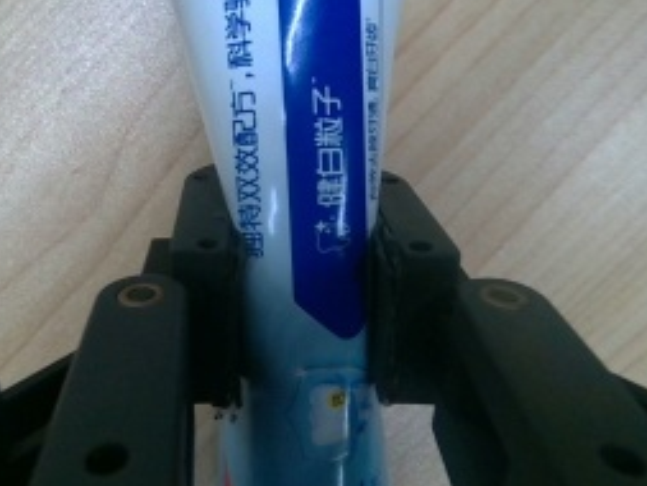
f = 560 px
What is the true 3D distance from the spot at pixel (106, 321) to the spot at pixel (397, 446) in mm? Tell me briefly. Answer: I'd say 91 mm.
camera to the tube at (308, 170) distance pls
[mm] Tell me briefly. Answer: It's 80 mm away.
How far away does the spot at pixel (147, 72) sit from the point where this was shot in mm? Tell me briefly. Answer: About 106 mm from the camera.
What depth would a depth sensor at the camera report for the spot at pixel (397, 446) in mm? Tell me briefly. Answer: Roughly 138 mm from the viewpoint.
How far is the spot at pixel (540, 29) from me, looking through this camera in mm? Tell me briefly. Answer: Roughly 118 mm.
